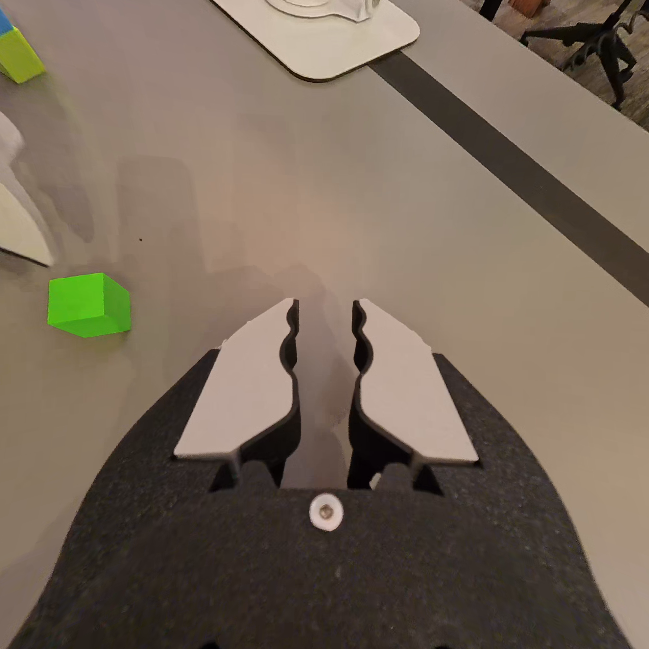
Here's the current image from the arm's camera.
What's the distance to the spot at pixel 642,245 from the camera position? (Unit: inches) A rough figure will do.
About 9 in from the camera.
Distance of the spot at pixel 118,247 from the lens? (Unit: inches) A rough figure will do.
It's 7 in away.
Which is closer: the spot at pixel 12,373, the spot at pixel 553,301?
The spot at pixel 12,373, by the look of it.
